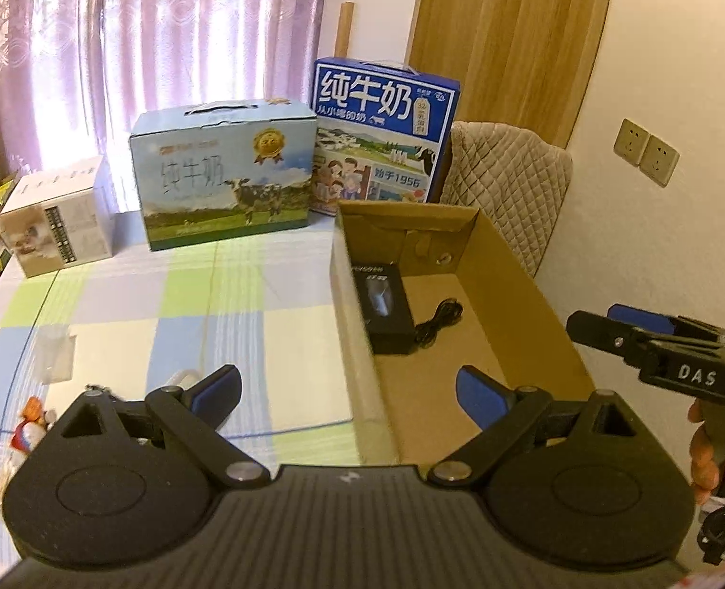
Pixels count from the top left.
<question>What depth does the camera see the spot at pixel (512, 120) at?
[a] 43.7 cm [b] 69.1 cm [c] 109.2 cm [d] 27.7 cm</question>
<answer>[b]</answer>
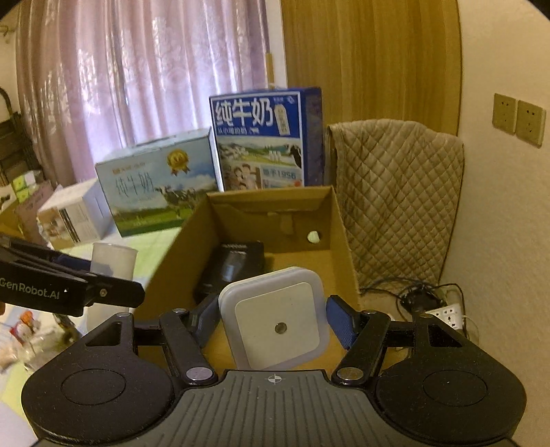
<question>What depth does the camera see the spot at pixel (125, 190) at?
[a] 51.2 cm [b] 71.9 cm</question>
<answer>[a]</answer>
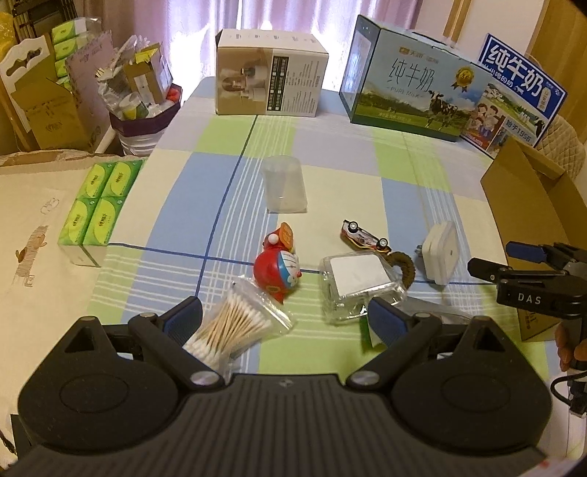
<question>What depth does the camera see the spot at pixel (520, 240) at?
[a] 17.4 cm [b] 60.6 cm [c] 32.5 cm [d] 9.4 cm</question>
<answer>[c]</answer>
